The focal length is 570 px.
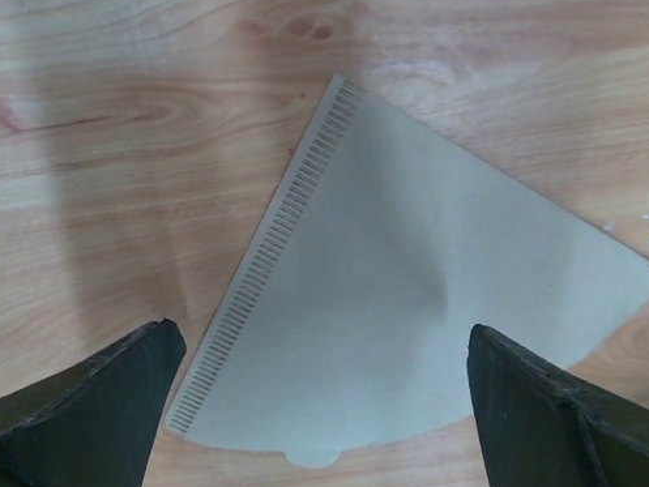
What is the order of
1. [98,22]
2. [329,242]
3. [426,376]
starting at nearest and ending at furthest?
[98,22]
[329,242]
[426,376]

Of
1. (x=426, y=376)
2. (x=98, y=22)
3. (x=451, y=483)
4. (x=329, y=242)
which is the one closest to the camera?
(x=98, y=22)

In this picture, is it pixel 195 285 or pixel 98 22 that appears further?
pixel 195 285

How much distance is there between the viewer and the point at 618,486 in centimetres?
7.4

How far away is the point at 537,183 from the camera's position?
0.507 feet

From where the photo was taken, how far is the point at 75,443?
8.9 cm

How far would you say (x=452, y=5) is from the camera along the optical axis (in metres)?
0.134

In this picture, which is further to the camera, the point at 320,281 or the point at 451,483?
the point at 451,483

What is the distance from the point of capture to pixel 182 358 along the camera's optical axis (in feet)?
0.531

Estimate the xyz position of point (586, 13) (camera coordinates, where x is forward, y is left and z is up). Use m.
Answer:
(0.139, -0.064, 0.056)

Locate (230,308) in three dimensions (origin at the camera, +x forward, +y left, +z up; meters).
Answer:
(0.157, 0.026, -0.018)

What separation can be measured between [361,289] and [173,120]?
0.067 metres

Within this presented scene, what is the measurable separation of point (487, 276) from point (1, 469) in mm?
131

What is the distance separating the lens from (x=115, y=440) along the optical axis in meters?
0.107

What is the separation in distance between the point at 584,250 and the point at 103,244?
134 mm

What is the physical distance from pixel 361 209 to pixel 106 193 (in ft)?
0.212

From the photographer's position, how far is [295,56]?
0.133 metres

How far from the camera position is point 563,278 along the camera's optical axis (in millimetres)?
167

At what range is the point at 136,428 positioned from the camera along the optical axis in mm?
119

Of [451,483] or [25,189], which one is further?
[451,483]

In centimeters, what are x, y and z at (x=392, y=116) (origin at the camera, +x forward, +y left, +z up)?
(14.2, -1.7, 3.1)

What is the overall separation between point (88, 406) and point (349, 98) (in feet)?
0.295

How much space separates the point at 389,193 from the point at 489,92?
35 mm
